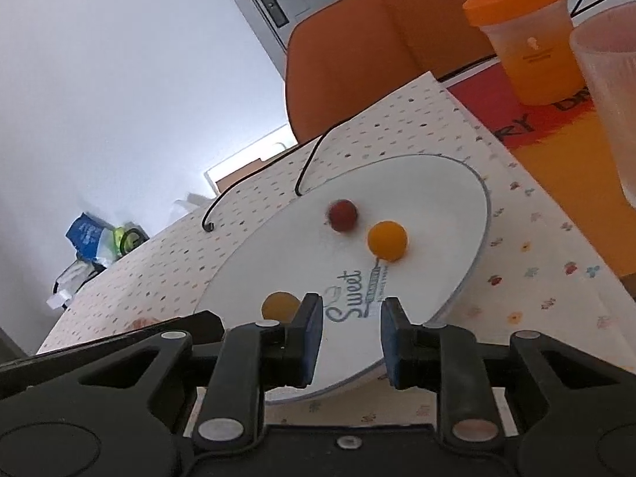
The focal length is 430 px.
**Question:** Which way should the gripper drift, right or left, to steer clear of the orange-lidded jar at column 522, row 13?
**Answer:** Left.

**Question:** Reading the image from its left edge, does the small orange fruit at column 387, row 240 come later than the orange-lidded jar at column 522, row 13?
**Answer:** No.

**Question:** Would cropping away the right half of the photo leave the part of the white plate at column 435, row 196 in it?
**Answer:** No.

